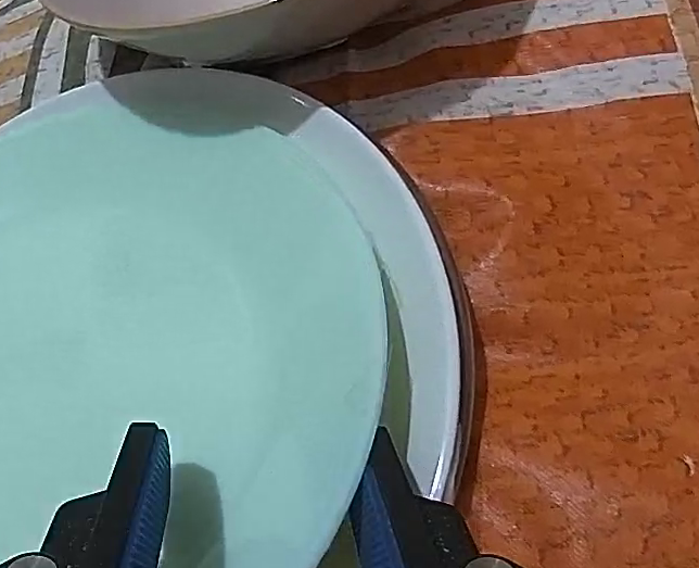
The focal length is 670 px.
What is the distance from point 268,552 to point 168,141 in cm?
11.3

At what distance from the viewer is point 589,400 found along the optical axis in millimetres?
140

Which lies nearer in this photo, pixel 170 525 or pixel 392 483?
pixel 392 483

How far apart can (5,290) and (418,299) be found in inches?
4.37

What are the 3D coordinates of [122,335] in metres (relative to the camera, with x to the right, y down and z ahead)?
(-0.053, 0.012, 0.152)

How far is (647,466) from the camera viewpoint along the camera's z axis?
12.9 cm

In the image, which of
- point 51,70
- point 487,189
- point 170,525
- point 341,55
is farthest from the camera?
point 51,70

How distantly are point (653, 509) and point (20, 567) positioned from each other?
0.117 metres

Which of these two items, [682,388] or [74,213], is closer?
[682,388]

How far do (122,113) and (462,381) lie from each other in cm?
12.3

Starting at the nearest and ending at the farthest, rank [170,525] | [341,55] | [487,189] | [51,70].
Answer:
[170,525]
[487,189]
[341,55]
[51,70]

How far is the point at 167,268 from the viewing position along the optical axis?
0.158 meters

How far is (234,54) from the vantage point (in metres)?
0.171

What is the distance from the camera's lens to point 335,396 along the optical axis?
0.122 meters

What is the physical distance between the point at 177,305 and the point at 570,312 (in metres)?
0.091

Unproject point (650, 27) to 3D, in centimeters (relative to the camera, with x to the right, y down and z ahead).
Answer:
(8.8, -7.2, 16.8)

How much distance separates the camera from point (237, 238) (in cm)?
15.6

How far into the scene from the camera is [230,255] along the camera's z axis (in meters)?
0.154

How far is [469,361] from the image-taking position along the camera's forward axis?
142 millimetres

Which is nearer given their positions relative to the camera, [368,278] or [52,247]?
[368,278]

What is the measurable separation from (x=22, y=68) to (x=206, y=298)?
152 mm

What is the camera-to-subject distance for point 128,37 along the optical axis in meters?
0.156

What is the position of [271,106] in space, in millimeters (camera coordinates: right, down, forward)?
(-19, -45, 168)
